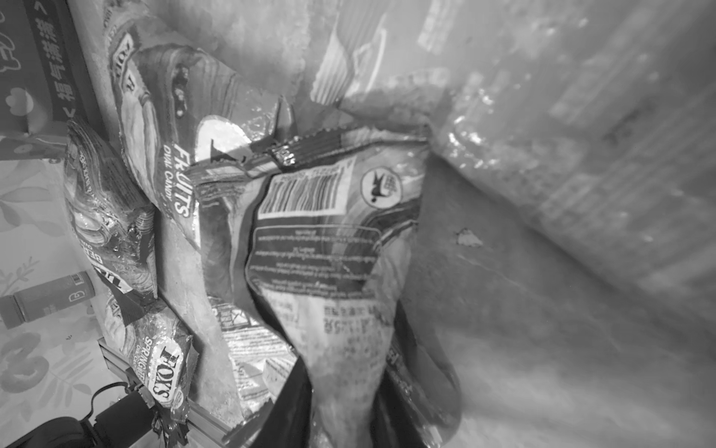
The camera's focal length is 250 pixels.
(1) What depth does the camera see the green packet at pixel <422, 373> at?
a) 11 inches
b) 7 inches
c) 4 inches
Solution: c
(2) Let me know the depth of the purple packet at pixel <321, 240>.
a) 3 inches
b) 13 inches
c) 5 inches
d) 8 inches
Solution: a
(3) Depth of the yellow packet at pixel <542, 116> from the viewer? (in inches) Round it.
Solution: 2 inches.
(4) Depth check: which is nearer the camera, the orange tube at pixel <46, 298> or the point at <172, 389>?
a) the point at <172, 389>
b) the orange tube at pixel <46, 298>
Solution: a
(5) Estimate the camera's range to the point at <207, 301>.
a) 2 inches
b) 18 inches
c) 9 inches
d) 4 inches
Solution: c
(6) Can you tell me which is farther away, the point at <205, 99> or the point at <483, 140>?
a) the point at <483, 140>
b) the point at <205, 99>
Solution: b
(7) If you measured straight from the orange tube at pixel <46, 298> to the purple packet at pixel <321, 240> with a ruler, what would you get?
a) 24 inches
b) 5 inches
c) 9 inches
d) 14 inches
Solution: a
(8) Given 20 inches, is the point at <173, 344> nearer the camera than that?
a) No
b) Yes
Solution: b
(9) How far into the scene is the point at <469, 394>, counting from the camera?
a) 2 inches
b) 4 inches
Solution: b
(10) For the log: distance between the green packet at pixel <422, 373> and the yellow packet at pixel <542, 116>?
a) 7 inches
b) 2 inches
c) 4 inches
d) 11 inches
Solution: c
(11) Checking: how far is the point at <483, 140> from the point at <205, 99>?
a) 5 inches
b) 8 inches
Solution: a
